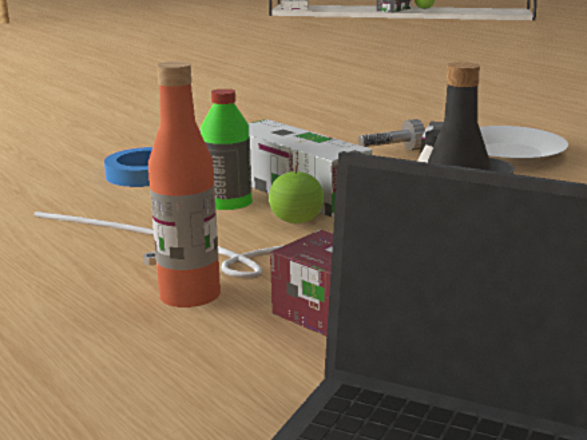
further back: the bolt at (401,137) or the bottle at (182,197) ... bolt
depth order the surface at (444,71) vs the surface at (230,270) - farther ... surface at (444,71)
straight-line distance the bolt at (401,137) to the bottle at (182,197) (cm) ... 56.7
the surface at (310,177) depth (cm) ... 99.7
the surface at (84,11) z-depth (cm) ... 282.7
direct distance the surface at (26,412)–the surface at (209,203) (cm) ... 24.2
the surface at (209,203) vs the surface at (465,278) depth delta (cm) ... 19.4
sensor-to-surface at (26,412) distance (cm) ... 66.7
